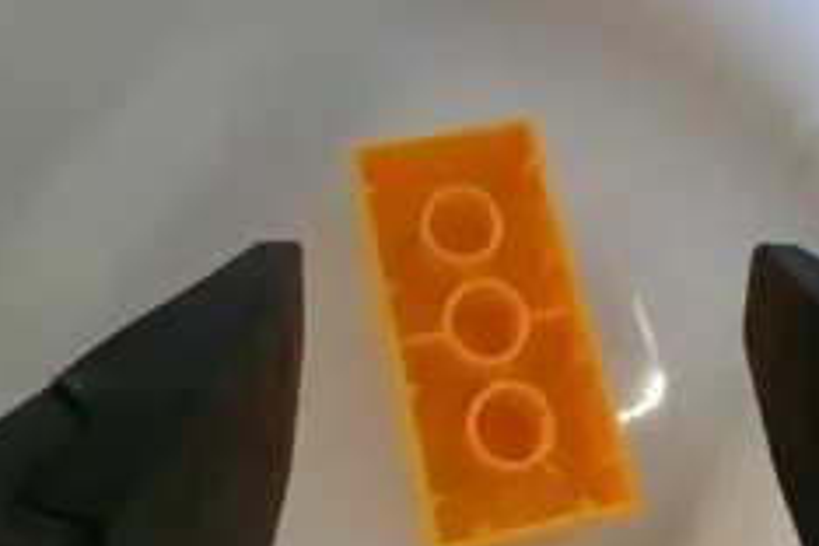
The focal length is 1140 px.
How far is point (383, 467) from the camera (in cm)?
18.4
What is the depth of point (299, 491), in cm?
18.1
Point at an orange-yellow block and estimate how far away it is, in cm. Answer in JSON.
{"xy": [516, 439], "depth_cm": 16.9}
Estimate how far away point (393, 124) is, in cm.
21.1
